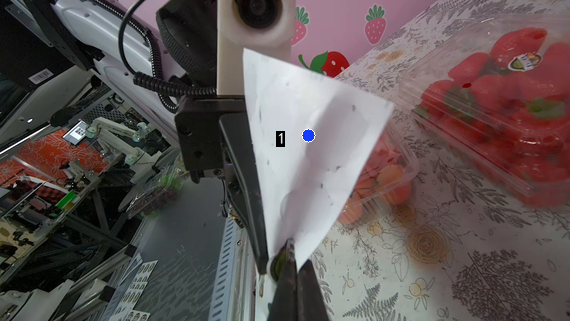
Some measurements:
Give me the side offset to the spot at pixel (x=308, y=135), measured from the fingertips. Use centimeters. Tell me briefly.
Estimate: 0.3 centimeters to the right.
